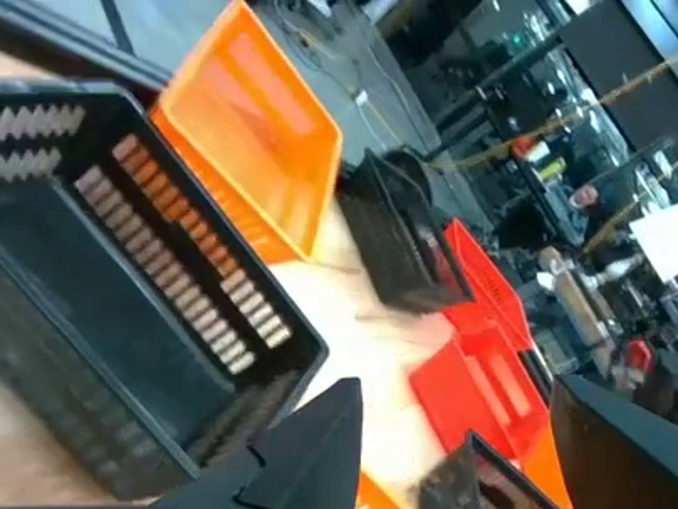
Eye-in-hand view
Operator: A person stands in front of the camera, facing it. Which of their hands, right or left, is nearer to the black basket at column 44, row 222?
Robot: Right
Operator: With pixel x increasing to the right, is the red basket at column 474, row 387's x-coordinate minus the image centre's x negative or positive?
Robot: Positive
